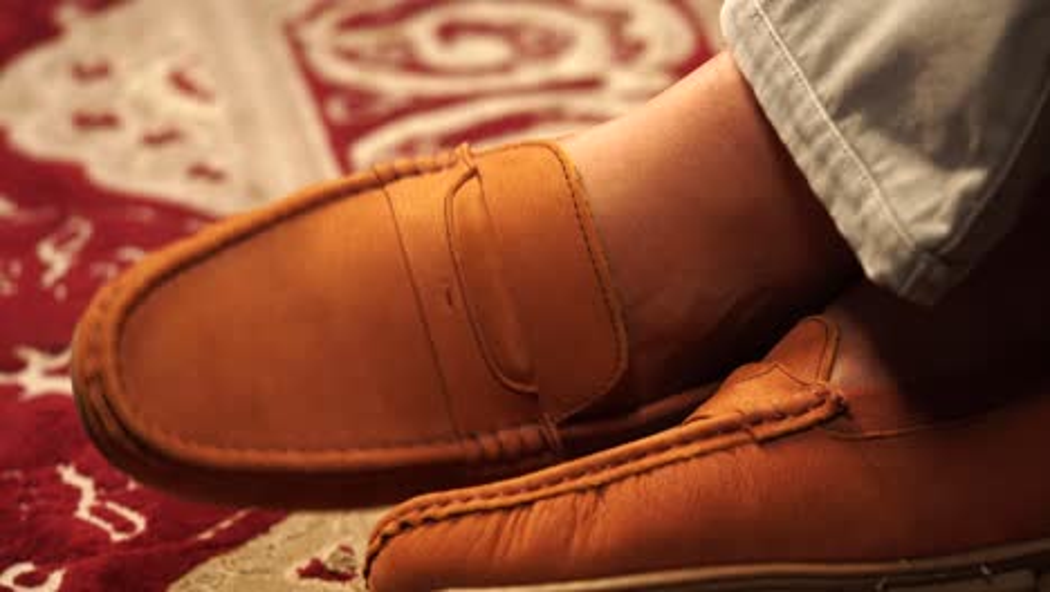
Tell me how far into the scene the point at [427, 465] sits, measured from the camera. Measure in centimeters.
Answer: 55.8
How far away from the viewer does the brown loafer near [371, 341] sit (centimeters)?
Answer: 55.7
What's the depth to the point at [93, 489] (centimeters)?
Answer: 60.2
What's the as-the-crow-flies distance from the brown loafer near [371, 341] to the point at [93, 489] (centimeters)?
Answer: 11.6
